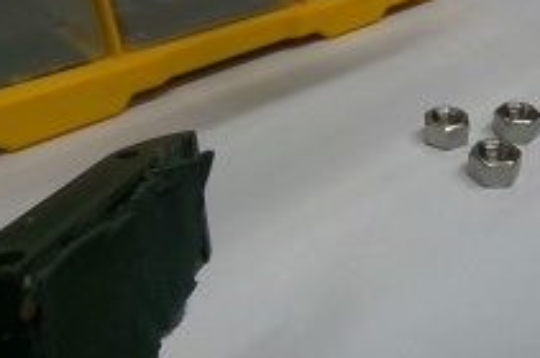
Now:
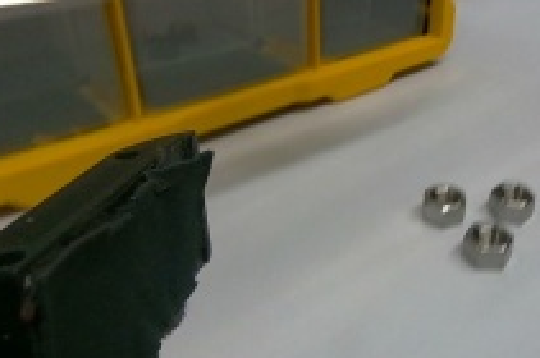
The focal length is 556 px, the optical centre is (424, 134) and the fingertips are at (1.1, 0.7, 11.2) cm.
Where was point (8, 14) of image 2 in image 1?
out of view
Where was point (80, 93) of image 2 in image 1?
[55, 33]
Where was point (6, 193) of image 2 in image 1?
out of view
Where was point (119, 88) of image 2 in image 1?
[95, 22]
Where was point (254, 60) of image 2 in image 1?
out of view
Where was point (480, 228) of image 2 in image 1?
[485, 145]
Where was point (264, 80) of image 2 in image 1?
[251, 15]
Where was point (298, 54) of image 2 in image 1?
out of view
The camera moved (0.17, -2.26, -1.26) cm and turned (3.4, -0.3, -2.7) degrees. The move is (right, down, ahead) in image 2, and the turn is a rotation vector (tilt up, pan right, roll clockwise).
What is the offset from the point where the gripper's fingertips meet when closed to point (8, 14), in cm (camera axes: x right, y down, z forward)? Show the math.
Match in image 1: out of view, so can't triangulate
Estimated depth ~ 23.1 cm
Right of the camera ~ -17.5 cm
Down from the camera ~ -5.1 cm
From the fingertips = (right, down, depth) - fingertips = (-17.5, -5.1, 23.1) - (1.1, 0.7, 11.2) = (-18.6, -5.8, 11.9) cm
If I closed now, would that point be between the fingertips? no
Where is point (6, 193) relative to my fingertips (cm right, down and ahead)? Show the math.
Match in image 1: out of view, so can't triangulate
Estimated depth ~ 24.8 cm
Right of the camera ~ -18.9 cm
Down from the camera ~ 2.6 cm
From the fingertips = (right, down, depth) - fingertips = (-18.9, 2.6, 24.8) - (1.1, 0.7, 11.2) = (-20.0, 1.9, 13.6) cm
If I closed now, would that point be between the fingertips? no
